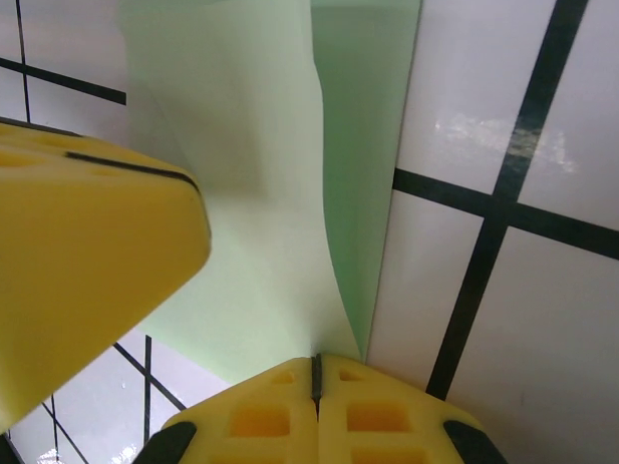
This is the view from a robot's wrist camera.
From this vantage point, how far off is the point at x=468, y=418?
63mm
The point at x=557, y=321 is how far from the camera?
62mm
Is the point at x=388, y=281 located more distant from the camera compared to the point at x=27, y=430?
no
